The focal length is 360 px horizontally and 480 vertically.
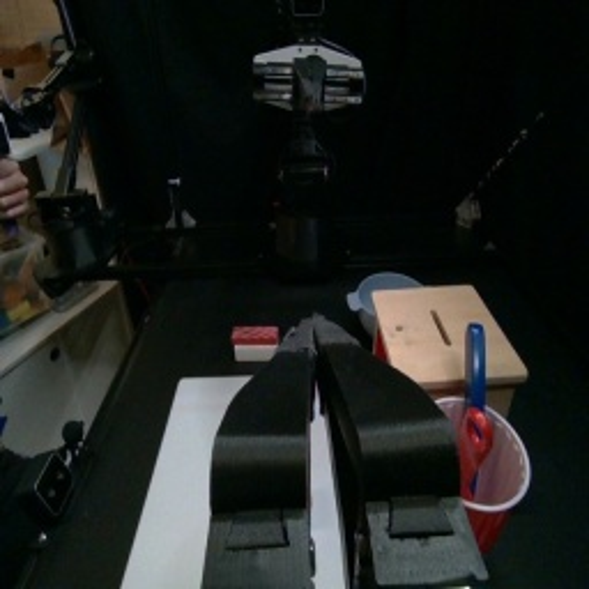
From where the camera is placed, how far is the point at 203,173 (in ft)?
3.00

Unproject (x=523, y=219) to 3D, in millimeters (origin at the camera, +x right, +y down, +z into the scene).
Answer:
(474, -118, 746)

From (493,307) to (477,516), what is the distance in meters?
0.45

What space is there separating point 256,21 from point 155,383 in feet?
2.02

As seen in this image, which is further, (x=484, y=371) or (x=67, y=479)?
(x=67, y=479)

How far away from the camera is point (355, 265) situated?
0.77 m

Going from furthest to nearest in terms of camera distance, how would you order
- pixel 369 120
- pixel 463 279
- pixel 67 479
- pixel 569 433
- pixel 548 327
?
pixel 369 120
pixel 463 279
pixel 548 327
pixel 569 433
pixel 67 479

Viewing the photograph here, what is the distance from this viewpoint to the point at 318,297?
0.70 m

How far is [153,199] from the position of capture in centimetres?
93.7

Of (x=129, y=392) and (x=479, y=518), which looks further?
(x=129, y=392)

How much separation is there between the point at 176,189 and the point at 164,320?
337 millimetres

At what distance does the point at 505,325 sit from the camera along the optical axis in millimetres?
634

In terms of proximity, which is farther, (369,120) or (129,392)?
(369,120)

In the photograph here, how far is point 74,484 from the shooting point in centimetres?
42.8

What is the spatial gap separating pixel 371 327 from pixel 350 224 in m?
0.37

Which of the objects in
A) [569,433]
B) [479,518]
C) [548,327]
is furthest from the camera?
[548,327]

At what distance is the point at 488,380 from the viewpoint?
1.317 ft

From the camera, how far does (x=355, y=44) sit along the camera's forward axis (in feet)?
2.65

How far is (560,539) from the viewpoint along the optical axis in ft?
1.25

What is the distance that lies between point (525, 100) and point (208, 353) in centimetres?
72.9

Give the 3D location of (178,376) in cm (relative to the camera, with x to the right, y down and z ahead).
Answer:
(-18.4, 9.4, 55.7)

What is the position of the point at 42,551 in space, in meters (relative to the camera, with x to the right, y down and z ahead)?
(-0.269, 0.203, 0.377)

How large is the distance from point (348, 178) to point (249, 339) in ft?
1.61
